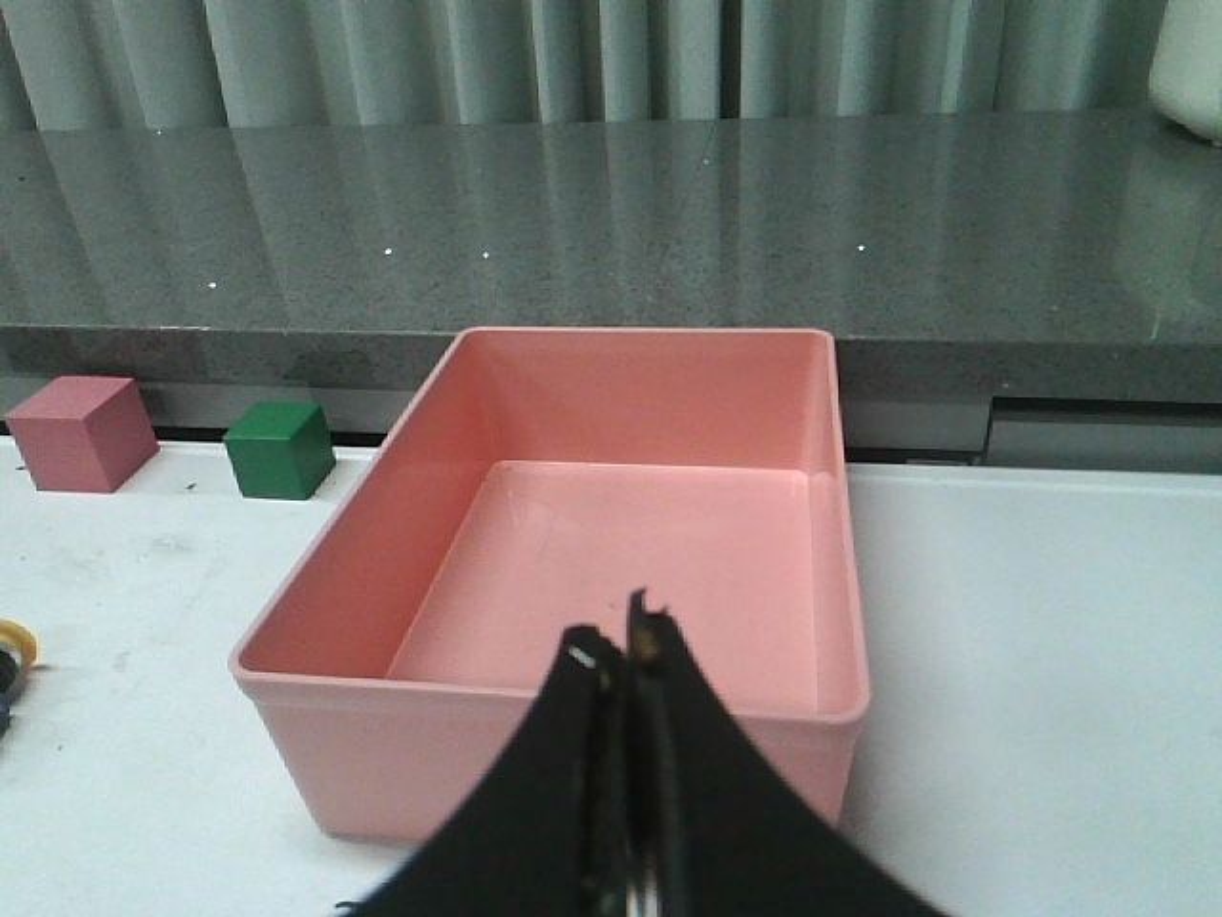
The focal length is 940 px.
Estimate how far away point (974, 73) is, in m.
1.098
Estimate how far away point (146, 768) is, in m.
0.450
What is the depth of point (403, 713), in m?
0.350
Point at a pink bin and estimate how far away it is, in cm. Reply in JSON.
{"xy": [562, 469], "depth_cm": 64.9}
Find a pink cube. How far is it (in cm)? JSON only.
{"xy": [83, 430], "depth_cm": 63.9}
